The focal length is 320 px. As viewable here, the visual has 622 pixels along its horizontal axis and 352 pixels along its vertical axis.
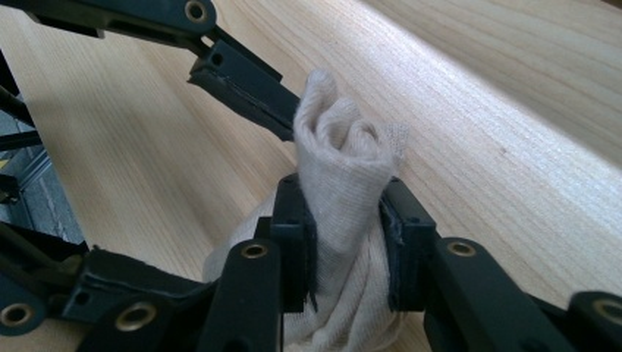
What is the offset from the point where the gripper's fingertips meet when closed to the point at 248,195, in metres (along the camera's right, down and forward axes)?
(-0.035, 0.002, 0.022)

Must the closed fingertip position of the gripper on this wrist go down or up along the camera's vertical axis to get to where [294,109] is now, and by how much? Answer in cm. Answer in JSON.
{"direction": "up", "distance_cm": 2.4}

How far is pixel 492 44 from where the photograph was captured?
4.62 inches

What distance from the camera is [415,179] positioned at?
0.11 metres

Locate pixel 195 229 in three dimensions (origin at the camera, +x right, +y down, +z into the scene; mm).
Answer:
(-50, 24, 139)

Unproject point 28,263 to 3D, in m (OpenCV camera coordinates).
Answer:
(-0.066, 0.020, 0.074)

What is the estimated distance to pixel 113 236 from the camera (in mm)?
154

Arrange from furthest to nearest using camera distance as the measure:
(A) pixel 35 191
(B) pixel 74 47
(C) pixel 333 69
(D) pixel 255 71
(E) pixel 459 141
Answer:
(A) pixel 35 191 > (B) pixel 74 47 > (C) pixel 333 69 > (E) pixel 459 141 > (D) pixel 255 71

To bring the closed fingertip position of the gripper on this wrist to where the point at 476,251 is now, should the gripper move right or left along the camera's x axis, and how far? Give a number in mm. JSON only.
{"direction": "right", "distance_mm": 24}

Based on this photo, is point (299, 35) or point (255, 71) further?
point (299, 35)

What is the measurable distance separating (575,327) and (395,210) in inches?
1.40

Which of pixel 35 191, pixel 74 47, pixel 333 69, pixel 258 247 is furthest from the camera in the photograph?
pixel 35 191

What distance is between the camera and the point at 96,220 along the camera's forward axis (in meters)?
0.16

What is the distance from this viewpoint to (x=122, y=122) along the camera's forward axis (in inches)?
6.79

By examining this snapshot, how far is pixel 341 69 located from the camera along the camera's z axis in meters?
0.14

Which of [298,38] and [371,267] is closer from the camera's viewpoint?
[371,267]

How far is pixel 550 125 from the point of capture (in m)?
0.10

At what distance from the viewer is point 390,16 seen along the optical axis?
0.14 meters

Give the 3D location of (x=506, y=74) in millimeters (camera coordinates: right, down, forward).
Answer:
(70, -36, 113)

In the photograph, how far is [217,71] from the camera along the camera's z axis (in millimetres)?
82

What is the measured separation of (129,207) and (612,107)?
195mm

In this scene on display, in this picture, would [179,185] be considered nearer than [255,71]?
No

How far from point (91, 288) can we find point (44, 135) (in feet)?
0.56

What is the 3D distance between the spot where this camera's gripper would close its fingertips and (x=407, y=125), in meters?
0.04

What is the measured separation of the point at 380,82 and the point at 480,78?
0.118 ft

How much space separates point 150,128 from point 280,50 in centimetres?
7.8

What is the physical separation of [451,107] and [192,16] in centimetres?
9.0
